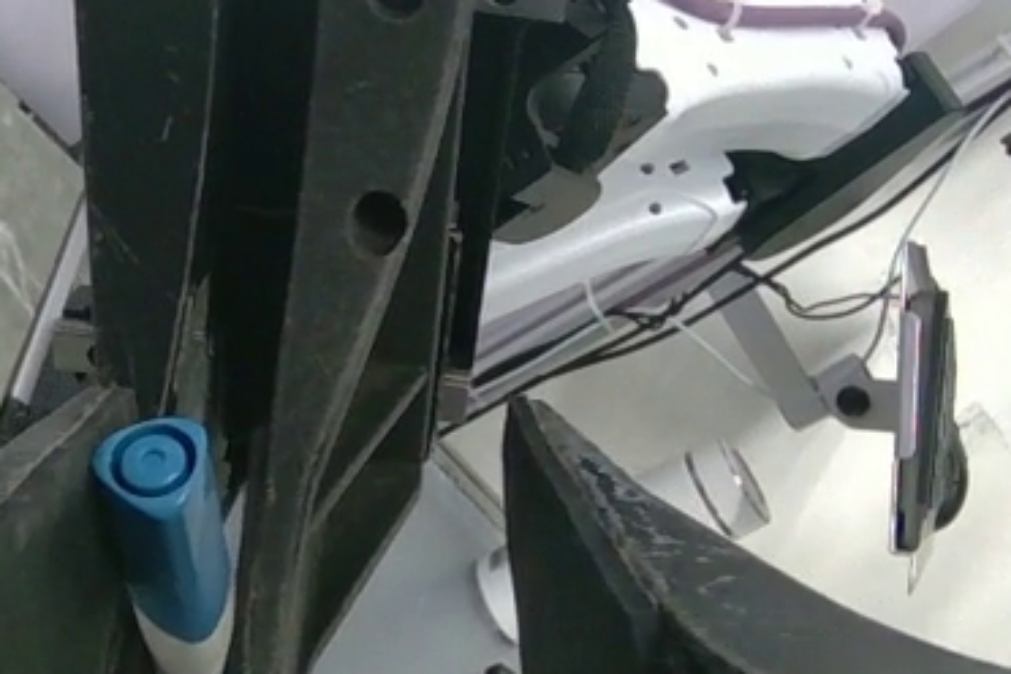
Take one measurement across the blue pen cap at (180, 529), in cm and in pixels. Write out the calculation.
True span ≈ 1.2 cm
Opposite edges: (117, 541), (221, 522)
Span in pixels = √((221 - 117)² + (541 - 522)²) = 106 px
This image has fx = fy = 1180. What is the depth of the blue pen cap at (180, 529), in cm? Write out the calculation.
Depth = focal length × true span / span in pixels = 1180 × 1.2 / 106 = 13.4 cm
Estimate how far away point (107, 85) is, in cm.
16.8
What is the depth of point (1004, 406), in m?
1.095
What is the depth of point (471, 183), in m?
0.205
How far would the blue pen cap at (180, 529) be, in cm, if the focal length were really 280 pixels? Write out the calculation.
Depth = focal length × true span / span in pixels = 280 × 1.2 / 106 = 3.2 cm
